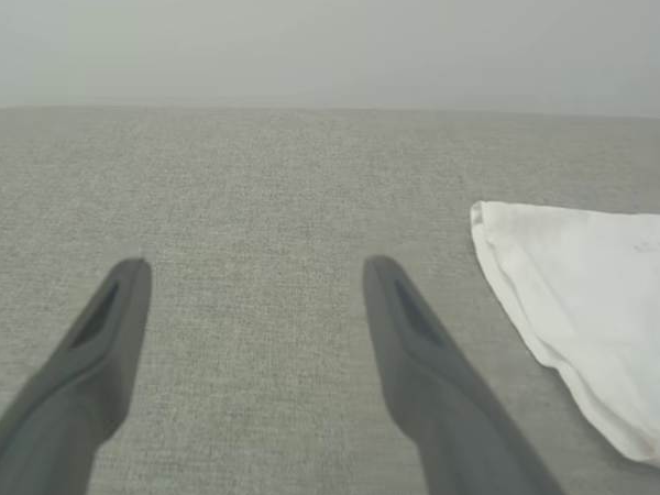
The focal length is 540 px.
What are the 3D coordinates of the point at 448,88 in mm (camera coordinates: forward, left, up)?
(556, -118, 162)

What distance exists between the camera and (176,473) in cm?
16.4

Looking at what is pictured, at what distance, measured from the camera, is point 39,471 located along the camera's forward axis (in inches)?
2.45

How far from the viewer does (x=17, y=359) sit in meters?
0.191

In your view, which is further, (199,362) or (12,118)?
(12,118)

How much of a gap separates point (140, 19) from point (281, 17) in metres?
0.139

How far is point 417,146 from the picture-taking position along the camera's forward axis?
1.130 ft

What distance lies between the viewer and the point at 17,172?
0.302m

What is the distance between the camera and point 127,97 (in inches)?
21.88

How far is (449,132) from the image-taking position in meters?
0.372

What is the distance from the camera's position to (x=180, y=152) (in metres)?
0.328

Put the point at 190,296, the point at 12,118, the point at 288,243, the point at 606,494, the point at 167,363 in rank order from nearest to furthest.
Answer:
the point at 606,494
the point at 167,363
the point at 190,296
the point at 288,243
the point at 12,118

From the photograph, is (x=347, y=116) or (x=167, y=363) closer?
(x=167, y=363)

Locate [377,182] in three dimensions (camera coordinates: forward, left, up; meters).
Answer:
(0.301, -0.026, 0.036)

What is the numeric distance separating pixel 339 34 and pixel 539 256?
354 millimetres

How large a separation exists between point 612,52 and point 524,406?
472 millimetres

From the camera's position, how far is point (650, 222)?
27.6cm

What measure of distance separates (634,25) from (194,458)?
55.7 centimetres

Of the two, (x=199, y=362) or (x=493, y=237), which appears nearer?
(x=199, y=362)

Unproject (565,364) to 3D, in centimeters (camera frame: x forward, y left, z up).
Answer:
(20.5, -8.5, -4.3)

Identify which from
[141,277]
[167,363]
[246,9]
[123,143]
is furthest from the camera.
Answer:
[246,9]

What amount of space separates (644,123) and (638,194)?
0.120 metres

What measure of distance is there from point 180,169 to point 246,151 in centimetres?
4.7
